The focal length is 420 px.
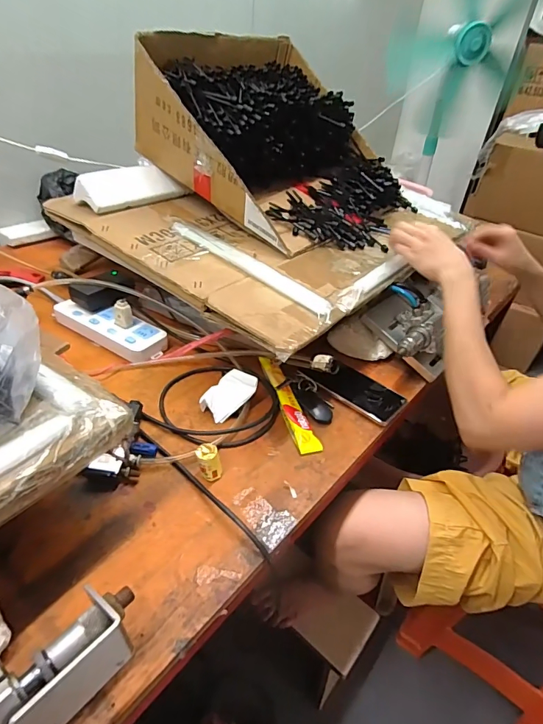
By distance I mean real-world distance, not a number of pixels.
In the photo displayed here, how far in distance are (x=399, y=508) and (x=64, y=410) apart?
441 mm

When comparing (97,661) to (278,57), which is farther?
(278,57)

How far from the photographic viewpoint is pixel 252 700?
90.0cm

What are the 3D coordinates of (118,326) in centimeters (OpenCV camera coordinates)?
(-25.2, -5.9, 68.7)

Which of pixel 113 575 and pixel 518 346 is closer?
pixel 113 575

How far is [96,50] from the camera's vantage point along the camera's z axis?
96.9 centimetres

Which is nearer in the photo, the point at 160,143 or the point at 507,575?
the point at 507,575

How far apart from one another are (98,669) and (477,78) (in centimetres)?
260.9

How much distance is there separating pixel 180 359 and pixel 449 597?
52.2 cm

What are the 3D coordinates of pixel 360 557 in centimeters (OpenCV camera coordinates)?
(12.3, 26.9, 57.5)

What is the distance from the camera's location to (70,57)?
3.075ft

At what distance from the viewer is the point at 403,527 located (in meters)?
0.567

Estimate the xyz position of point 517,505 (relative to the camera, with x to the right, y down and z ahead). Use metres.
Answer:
(0.358, 0.208, 0.609)

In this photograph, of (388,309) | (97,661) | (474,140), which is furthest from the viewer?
(474,140)

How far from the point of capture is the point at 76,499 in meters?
0.463

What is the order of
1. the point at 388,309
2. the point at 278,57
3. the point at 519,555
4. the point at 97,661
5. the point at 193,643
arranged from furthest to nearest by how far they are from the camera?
the point at 278,57
the point at 388,309
the point at 519,555
the point at 193,643
the point at 97,661

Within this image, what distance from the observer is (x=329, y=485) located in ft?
1.672

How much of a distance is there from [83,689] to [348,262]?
0.634 m

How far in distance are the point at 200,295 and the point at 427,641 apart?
958 mm

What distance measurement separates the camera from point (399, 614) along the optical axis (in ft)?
3.359

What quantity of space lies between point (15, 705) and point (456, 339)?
577 millimetres

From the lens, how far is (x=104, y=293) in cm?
70.1

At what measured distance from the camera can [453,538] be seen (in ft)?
1.864
